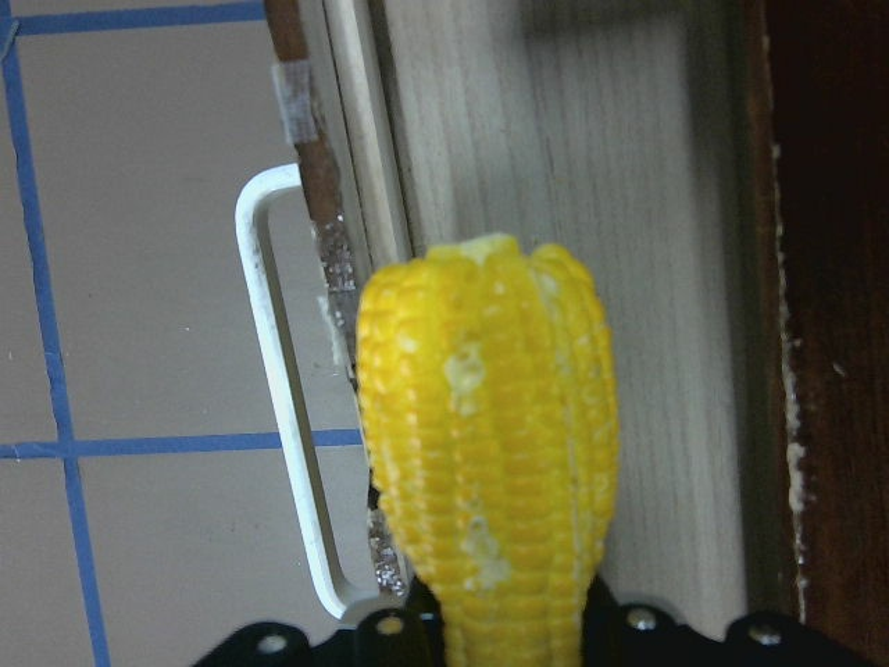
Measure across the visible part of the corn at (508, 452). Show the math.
Physical size ~ 4.7 cm
Edge pixels: (371, 464), (618, 443)
Size in pixels = sqrt((618 - 371)**2 + (464 - 443)**2) = 248 px
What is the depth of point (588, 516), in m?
0.117
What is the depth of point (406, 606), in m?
0.120
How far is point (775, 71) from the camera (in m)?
0.156
